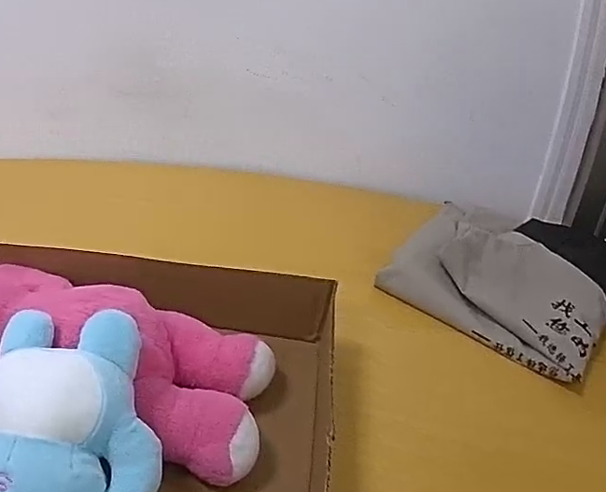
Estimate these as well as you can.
(1) the depth at the spot at pixel (439, 80) (cm)? Just the number.
Solution: 96.9
(2) the depth at the spot at pixel (507, 147) (cm)? Just the number.
Solution: 102.1
(3) the depth at the spot at pixel (427, 90) (cm)? Just the number.
Solution: 97.8
(4) the depth at the spot at pixel (589, 409) (cm)? Just the number.
Solution: 64.0
